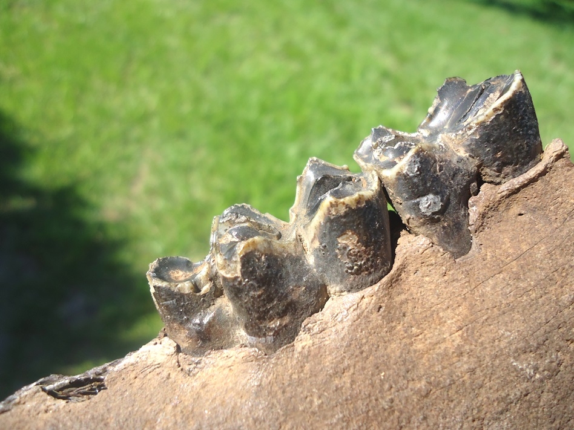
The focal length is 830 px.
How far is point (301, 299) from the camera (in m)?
0.074
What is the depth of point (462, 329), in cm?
7.4
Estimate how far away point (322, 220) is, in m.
0.073
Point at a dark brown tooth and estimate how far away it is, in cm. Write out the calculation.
Location: (455, 154)
Opposite edges: (395, 207), (527, 91)
Apparent span = sqrt((527 - 395)**2 + (207 - 91)**2) = 176 px
Real span ~ 1.6 cm
Depth = focal length * real span / apparent span = 830 * 1.6 / 176 = 7.5 cm
